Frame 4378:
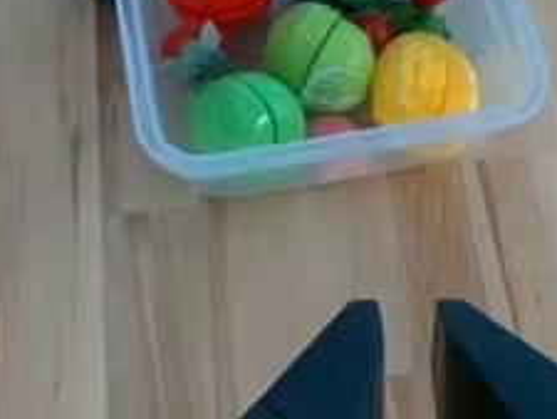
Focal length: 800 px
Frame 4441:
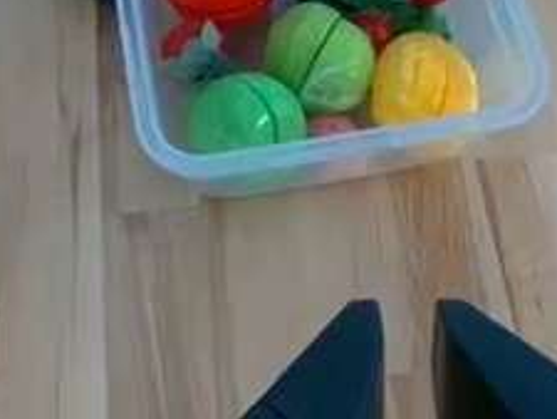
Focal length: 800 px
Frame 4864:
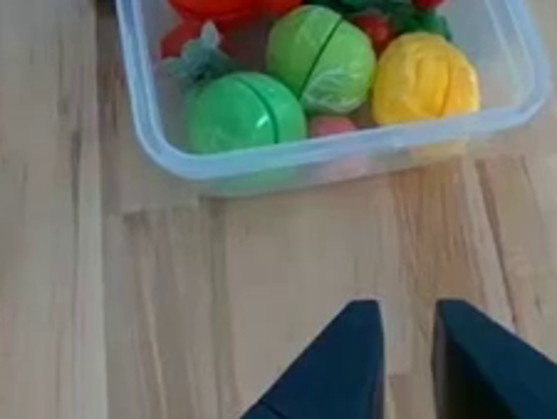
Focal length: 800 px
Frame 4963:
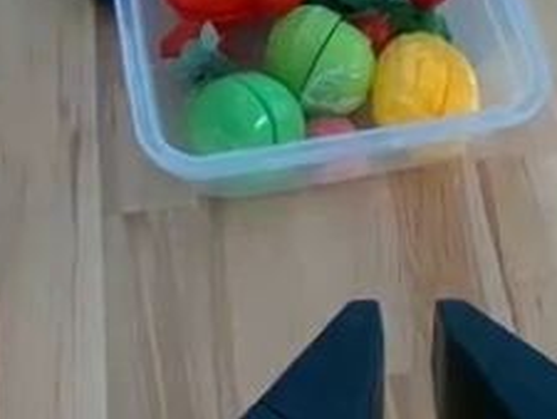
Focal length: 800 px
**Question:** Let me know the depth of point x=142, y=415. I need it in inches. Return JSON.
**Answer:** {"estimate_in": 13.6}

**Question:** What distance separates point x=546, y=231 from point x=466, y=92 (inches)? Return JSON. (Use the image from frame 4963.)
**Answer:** {"estimate_in": 3.2}

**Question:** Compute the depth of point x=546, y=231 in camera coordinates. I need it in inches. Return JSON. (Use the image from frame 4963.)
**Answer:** {"estimate_in": 15.3}

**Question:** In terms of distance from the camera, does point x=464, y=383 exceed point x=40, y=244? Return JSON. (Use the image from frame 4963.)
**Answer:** {"estimate": false}

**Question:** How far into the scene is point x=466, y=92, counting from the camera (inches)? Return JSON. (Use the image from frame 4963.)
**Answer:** {"estimate_in": 14.5}

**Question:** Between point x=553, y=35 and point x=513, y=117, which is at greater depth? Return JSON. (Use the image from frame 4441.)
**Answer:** {"estimate": "point x=553, y=35"}

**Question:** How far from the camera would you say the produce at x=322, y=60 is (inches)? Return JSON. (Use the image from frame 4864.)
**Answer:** {"estimate_in": 14.5}

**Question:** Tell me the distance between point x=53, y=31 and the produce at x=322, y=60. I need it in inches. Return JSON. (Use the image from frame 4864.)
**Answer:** {"estimate_in": 6.1}

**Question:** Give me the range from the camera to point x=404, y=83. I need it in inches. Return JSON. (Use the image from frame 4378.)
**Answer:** {"estimate_in": 14.5}

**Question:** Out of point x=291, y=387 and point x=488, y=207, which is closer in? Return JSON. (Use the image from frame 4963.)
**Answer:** {"estimate": "point x=291, y=387"}

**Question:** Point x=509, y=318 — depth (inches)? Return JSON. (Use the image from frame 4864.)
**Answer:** {"estimate_in": 14.5}

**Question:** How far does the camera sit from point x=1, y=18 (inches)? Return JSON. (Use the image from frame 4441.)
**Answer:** {"estimate_in": 17.1}

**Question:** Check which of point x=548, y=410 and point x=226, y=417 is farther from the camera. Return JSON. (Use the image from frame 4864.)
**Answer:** {"estimate": "point x=226, y=417"}

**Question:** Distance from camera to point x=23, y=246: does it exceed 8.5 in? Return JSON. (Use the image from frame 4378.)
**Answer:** {"estimate": true}

